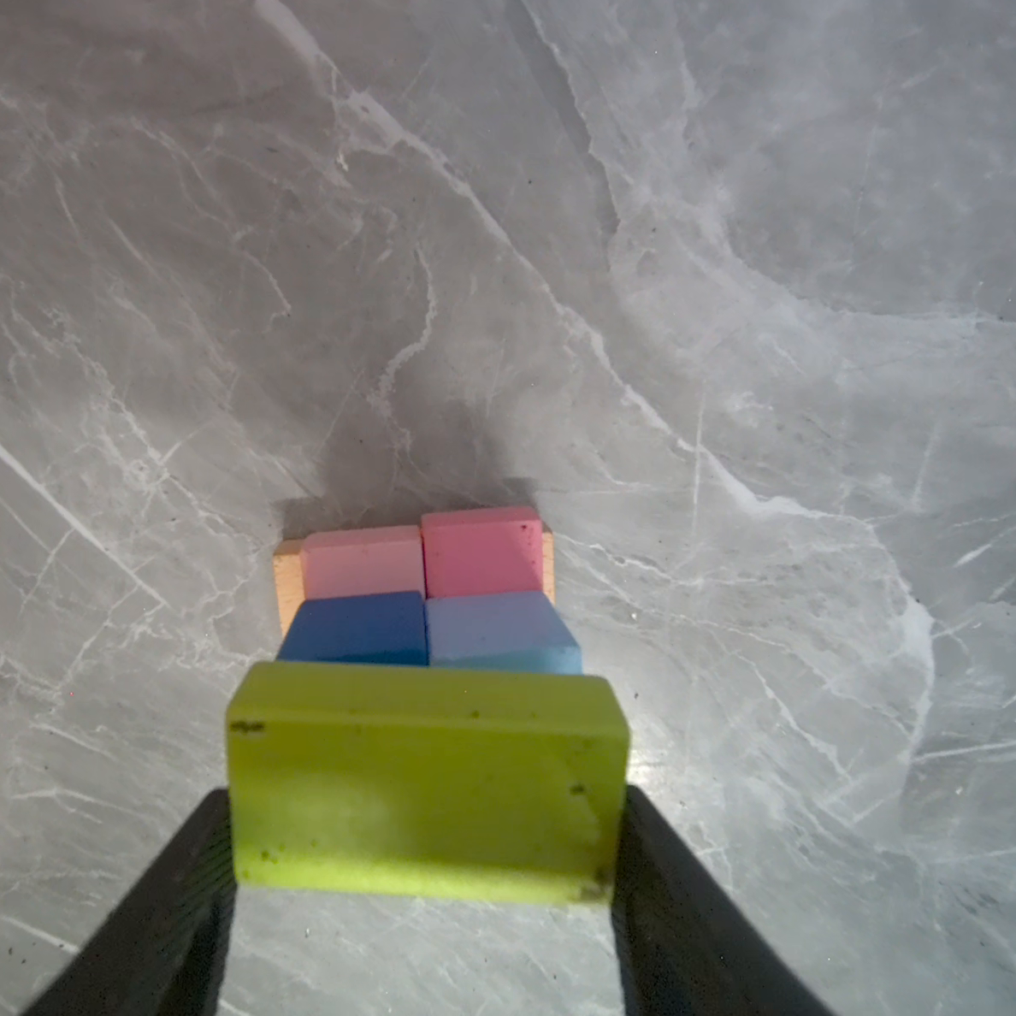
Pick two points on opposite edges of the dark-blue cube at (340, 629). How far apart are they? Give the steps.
Actual span ≈ 3.0 cm
Opposite edges: (289, 629), (426, 629)
Apparent span = 426 - 289 = 137 px
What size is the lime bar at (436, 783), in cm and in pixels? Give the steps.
Actual span ≈ 6.0 cm
Opposite edges: (228, 773), (623, 792)
Apparent span = sqrt((623 - 228)^2 + (792 - 773)^2) = 395 px
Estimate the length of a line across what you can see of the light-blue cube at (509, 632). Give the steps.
Actual span ≈ 2.9 cm
Opposite edges: (428, 632), (570, 632)
Apparent span = 570 - 428 = 142 px
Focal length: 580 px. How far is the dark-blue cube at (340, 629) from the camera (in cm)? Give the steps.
Distance from the camera = focal length * actual span / apparent span = 580 * 3.0 / 137 = 12.7 cm
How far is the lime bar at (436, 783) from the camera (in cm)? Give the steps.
Distance from the camera = focal length * actual span / apparent span = 580 * 6.0 / 395 = 8.8 cm
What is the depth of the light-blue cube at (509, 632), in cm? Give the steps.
Distance from the camera = focal length * actual span / apparent span = 580 * 2.9 / 142 = 11.8 cm
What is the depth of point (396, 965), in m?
0.194
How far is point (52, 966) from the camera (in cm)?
18.8
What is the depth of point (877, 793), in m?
0.190
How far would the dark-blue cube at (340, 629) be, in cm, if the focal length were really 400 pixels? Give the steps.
Distance from the camera = focal length * actual span / apparent span = 400 * 3.0 / 137 = 8.8 cm
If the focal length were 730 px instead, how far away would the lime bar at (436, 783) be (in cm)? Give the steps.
Distance from the camera = focal length * actual span / apparent span = 730 * 6.0 / 395 = 11.1 cm
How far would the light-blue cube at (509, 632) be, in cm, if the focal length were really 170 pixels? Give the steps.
Distance from the camera = focal length * actual span / apparent span = 170 * 2.9 / 142 = 3.5 cm
